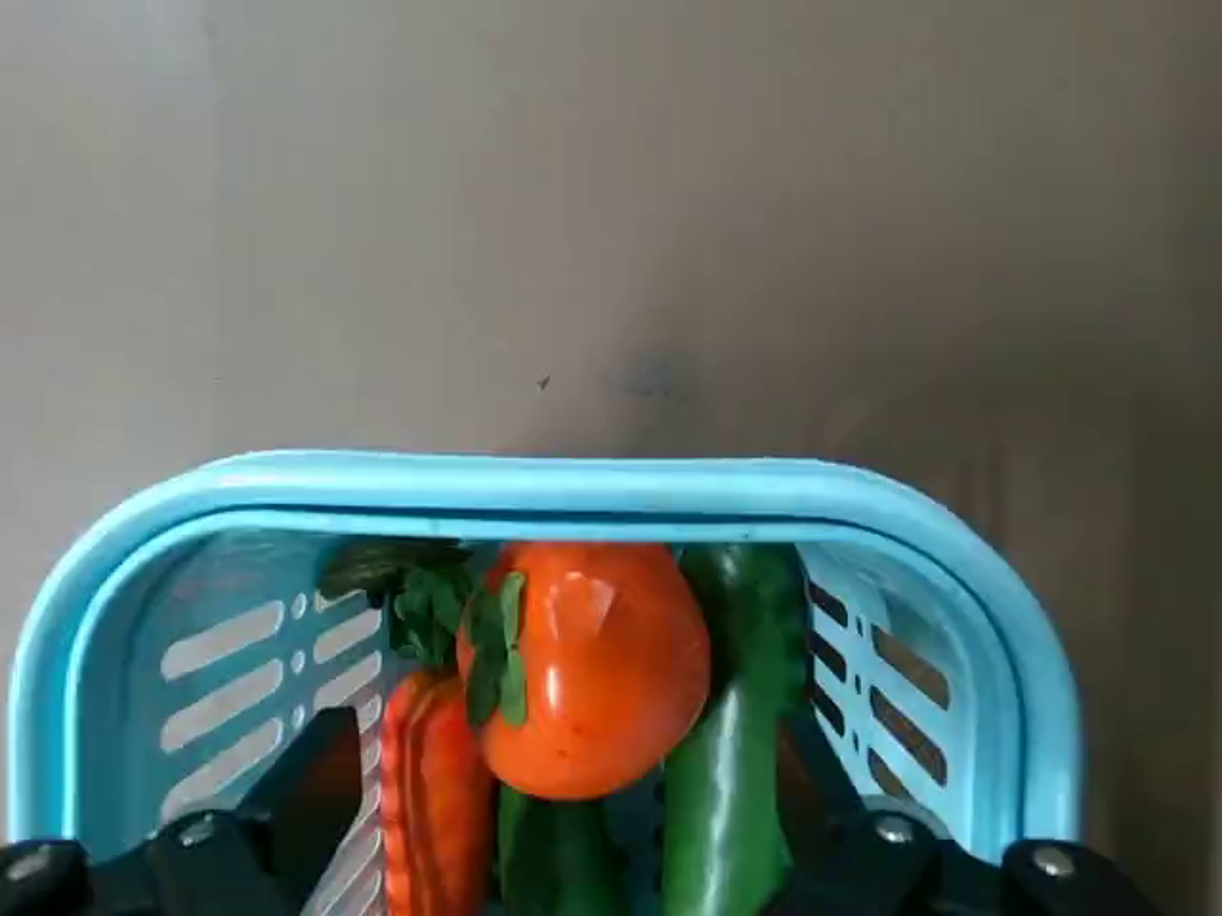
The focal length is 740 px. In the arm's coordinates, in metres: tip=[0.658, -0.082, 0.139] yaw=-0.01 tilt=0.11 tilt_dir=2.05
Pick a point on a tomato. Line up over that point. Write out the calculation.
Tomato: pixel (613, 638)
Where the gripper would land: (592, 657)
Error right in the image ≈ 0.006 m
Error up in the image ≈ 0.004 m
Image right, in the arm's axes = (cos(yaw), sin(yaw)) = (cos(-0.01), sin(-0.01)) = (1.000, -0.010)
Image up, in the arm's axes = (-sin(yaw), cos(yaw)) = (0.010, 1.000)
Move = error right × image right + error up × image up = 0.006 × (1.000, -0.010) + 0.004 × (0.010, 1.000) = (0.006, 0.004) m
New position = tip + move = (0.658, -0.082) + (0.006, 0.004) = (0.664, -0.078) m
Distance to move = √(0.006² + 0.004²) = 0.007 m
Already lined up (within 0.02 m)? 0.007 < 0.02, so yes
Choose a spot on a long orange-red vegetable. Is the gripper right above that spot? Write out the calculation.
Long orange-red vegetable: pixel (434, 773)
Where the gripper would land: (592, 657)
Error right in the image ≈ -0.056 m
Error up in the image ≈ -0.052 m
Image right, in the arm's axes = (cos(yaw), sin(yaw)) = (cos(-0.01), sin(-0.01)) = (1.000, -0.010)
Image up, in the arm's axes = (-sin(yaw), cos(yaw)) = (0.010, 1.000)
Move = error right × image right + error up × image up = -0.056 × (1.000, -0.010) + (-0.052) × (0.010, 1.000) = (-0.057, -0.051) m
New position = tip + move = (0.658, -0.082) + (-0.057, -0.051) = (0.601, -0.133) m
Distance to move = √((-0.057)² + (-0.051)²) = 0.076 m
Lined up (within 0.02 m)? 0.076 ≥ 0.02, so no
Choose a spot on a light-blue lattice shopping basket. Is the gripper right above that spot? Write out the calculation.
Light-blue lattice shopping basket: pixel (184, 644)
Where the gripper would land: (592, 657)
Error right in the image ≈ -0.095 m
Error up in the image ≈ 0.011 m
Image right, in the arm's axes = (cos(yaw), sin(yaw)) = (cos(-0.01), sin(-0.01)) = (1.000, -0.010)
Image up, in the arm's axes = (-sin(yaw), cos(yaw)) = (0.010, 1.000)
Move = error right × image right + error up × image up = -0.095 × (1.000, -0.010) + 0.011 × (0.010, 1.000) = (-0.095, 0.012) m
New position = tip + move = (0.658, -0.082) + (-0.095, 0.012) = (0.563, -0.070) m
Distance to move = √((-0.095)² + 0.012²) = 0.096 m
Lined up (within 0.02 m)? 0.096 ≥ 0.02, so no
